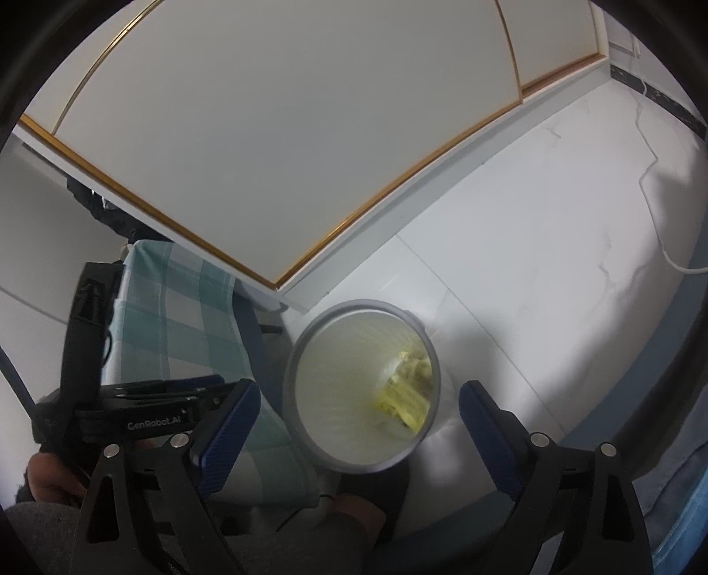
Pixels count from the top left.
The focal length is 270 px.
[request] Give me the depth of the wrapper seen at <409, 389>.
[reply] Around 46.1 cm.
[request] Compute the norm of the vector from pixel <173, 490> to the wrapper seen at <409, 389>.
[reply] It's about 44.8 cm.
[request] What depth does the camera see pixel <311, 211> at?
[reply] Close to 47.5 cm.
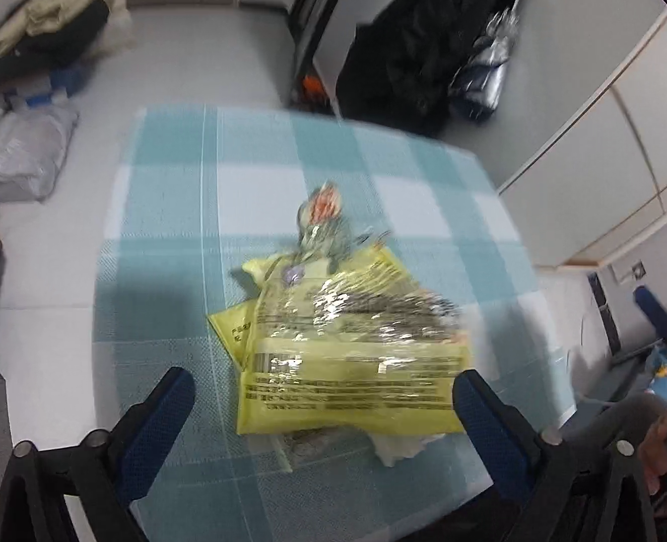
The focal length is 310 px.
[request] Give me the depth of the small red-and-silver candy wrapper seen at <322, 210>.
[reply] Around 22.9 cm.
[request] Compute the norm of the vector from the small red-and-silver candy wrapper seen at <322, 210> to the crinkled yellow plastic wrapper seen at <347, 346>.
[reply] It's about 11.4 cm.
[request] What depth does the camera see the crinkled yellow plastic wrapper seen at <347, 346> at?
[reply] Close to 15.4 cm.
